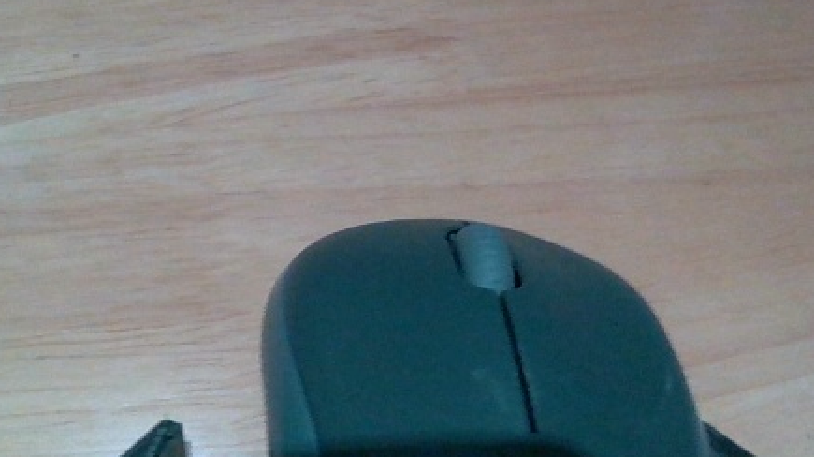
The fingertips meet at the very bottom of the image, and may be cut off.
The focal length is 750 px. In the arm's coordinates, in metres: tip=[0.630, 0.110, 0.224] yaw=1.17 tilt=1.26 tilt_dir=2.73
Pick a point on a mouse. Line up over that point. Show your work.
Mouse: pixel (476, 369)
Where the gripper would land: (423, 451)
Offset right in the picture ≈ 0.004 m
Offset up in the picture ≈ 0.000 m
Picture right, in the arm's axes = (cos(yaw), sin(yaw)) = (cos(1.17), sin(1.17)) = (0.390, 0.921)
Picture up, in the arm's axes = (-sin(yaw), cos(yaw)) = (-0.921, 0.390)
Move = offset right × picture right + offset up × picture up = 0.004 × (0.390, 0.921) + 0.000 × (-0.921, 0.390) = (0.002, 0.004) m
Target = tip + move = (0.630, 0.110) + (0.002, 0.004) = (0.632, 0.114) m
Distance to move = √(0.002² + 0.004²) = 0.004 m
Lined up before moving (within 0.02 m)? 0.004 < 0.02, so yes
